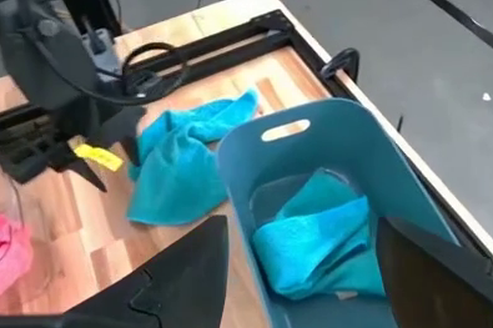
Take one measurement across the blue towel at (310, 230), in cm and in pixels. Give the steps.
True span ≈ 12.9 cm
Opposite edges: (303, 187), (322, 293)
Span in pixels = √((322 − 303)² + (293 − 187)²) = 108 px
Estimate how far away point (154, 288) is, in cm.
6.5
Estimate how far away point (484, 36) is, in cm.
196.8
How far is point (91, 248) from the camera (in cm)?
51.7
